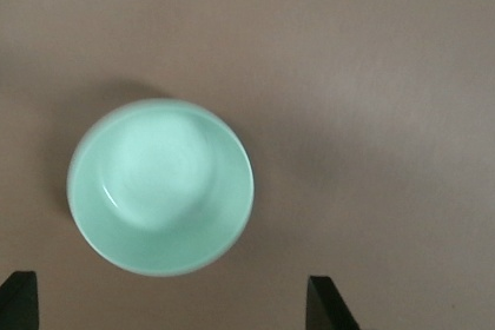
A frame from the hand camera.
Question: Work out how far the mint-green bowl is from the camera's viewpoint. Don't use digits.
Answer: Thirty-four centimetres

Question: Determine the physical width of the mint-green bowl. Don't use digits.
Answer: Thirteen centimetres

